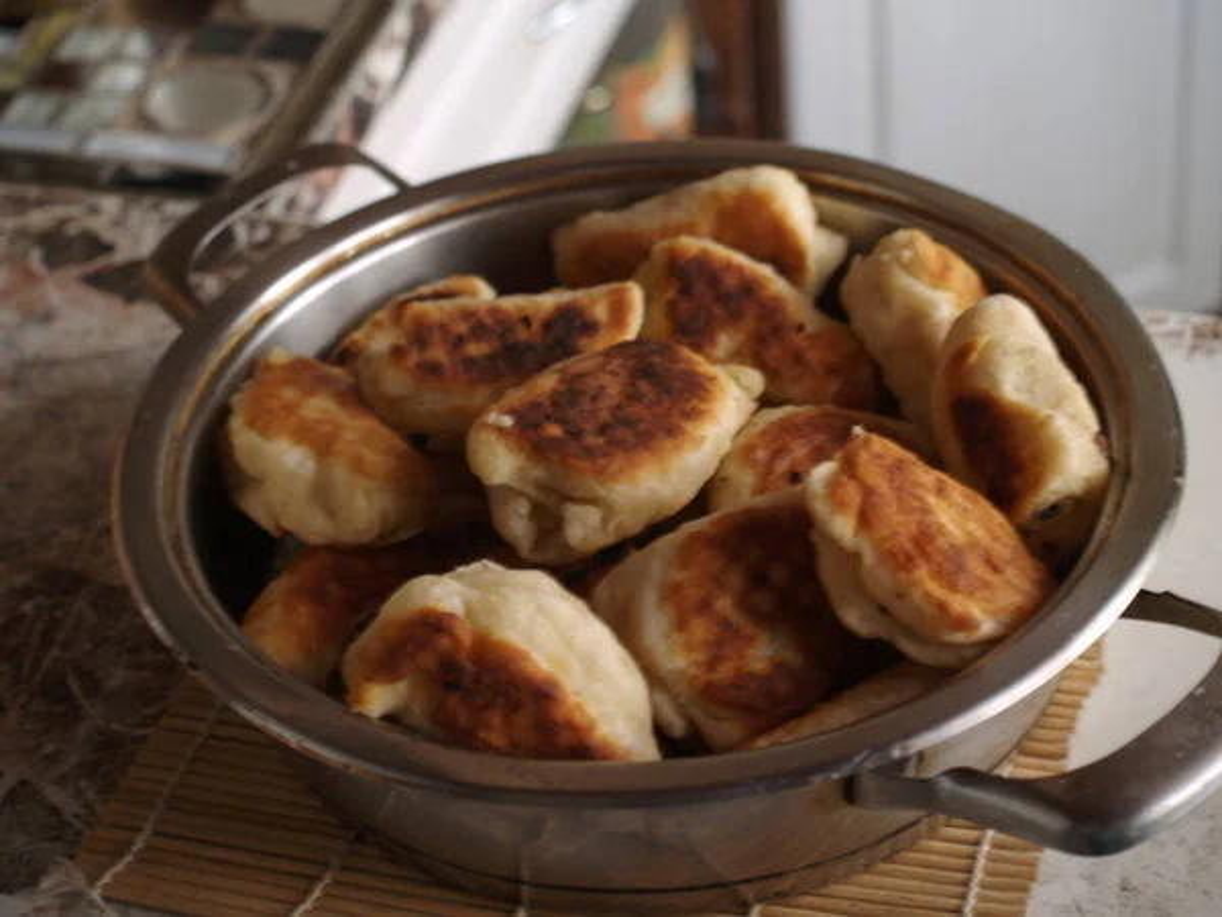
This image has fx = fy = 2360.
Prompt: Compare the depth of the golden brown pastry near column 504, row 669 and pixel column 626, row 182. Which is farther?
(A) pixel column 626, row 182
(B) the golden brown pastry near column 504, row 669
Response: (A)

Prompt: how far away is the pot handle near column 229, row 210 from the camera in this shot
(A) 30 in
(B) 14 in
(C) 3 in
(D) 7 in
Response: (A)

Prompt: How far into the scene is pixel column 964, row 351, counting from the camera?
(A) 8 in
(B) 14 in
(C) 25 in
Response: (C)

Prompt: how far away is pixel column 330, row 410 from the camera in this shot
(A) 12 in
(B) 18 in
(C) 40 in
(D) 27 in
Response: (D)

